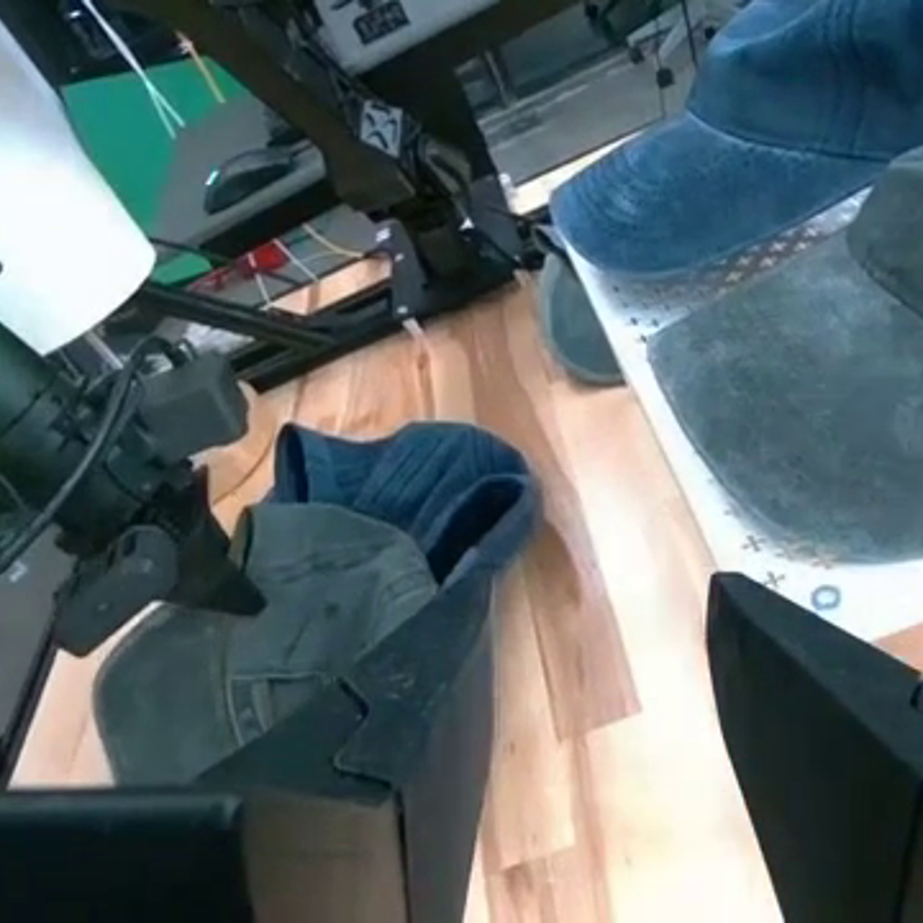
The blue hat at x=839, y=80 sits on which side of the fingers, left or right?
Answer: right
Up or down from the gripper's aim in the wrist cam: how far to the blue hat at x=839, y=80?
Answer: 8.0 cm up
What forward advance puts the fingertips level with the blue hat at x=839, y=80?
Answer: 23.2 cm
